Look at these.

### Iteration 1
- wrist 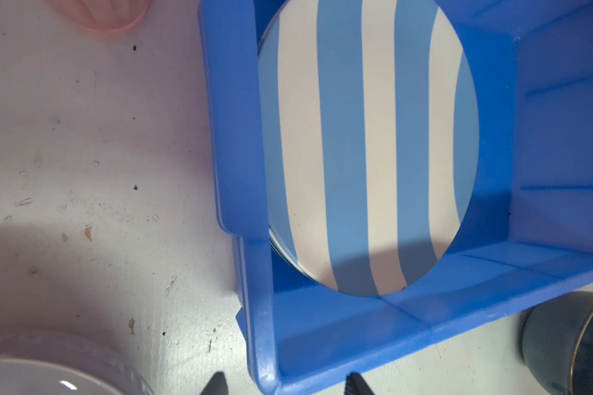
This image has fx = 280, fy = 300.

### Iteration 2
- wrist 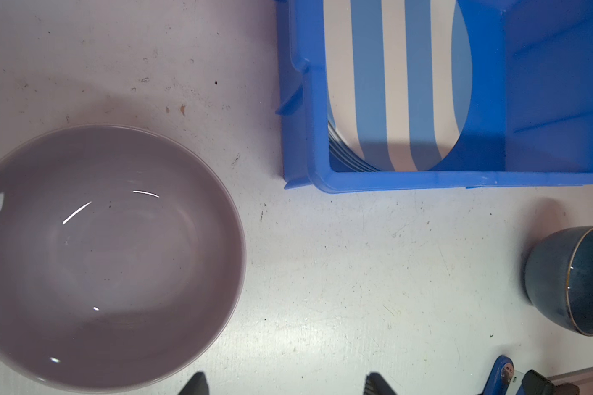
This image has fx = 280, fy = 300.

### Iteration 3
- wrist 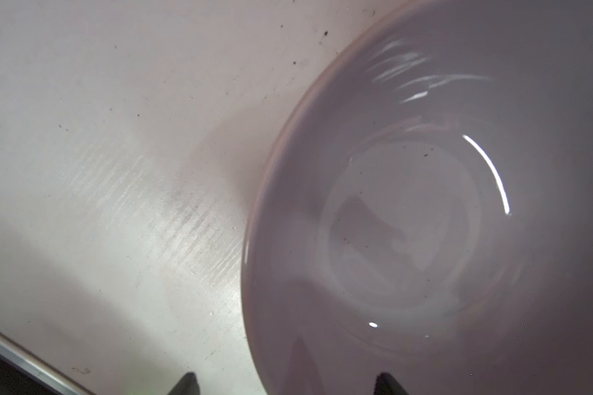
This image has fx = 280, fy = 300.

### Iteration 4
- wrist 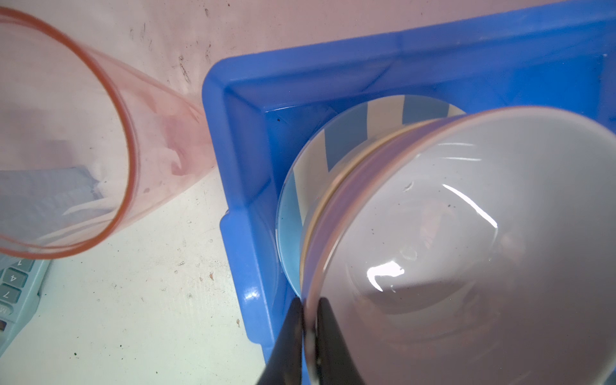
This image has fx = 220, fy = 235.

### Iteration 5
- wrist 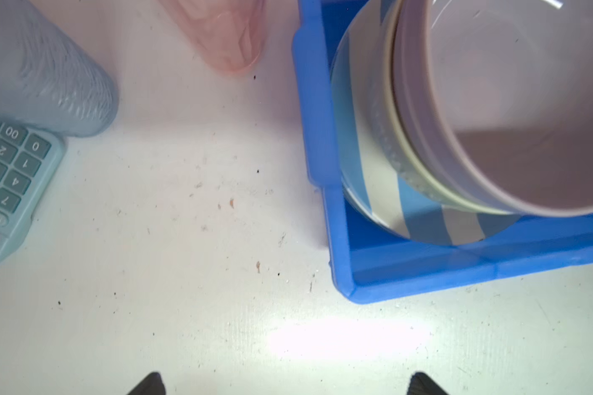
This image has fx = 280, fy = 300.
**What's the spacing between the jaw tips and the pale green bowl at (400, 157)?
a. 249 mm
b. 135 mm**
b.

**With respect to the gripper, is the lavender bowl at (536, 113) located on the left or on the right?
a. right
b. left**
a.

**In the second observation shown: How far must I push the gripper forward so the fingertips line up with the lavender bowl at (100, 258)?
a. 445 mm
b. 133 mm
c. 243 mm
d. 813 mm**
b.

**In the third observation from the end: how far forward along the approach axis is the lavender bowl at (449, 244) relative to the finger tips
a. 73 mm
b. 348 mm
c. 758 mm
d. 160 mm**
a.

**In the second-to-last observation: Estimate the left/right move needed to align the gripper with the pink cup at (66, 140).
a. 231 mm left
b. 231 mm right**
a.

